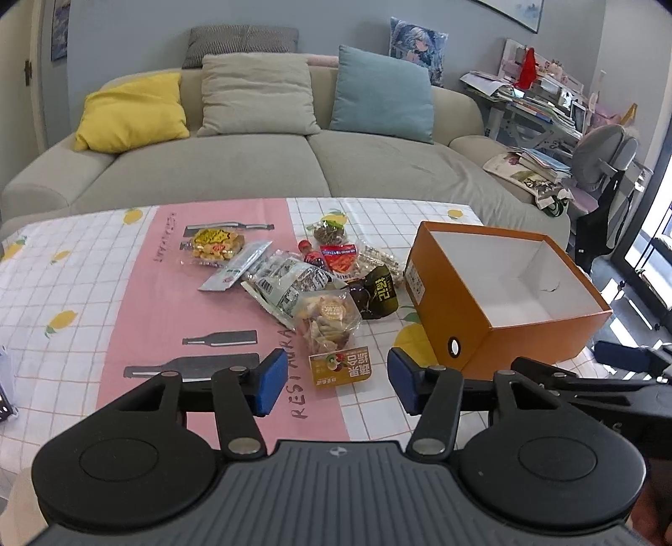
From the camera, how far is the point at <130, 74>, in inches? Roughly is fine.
38 in from the camera.
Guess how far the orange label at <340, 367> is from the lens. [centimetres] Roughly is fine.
It's 34 cm away.
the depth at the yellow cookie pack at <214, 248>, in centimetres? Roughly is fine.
That's 45 cm.
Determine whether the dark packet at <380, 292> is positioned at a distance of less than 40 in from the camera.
yes
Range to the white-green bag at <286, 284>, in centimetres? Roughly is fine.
I'd estimate 40 cm.
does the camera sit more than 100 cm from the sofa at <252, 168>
no
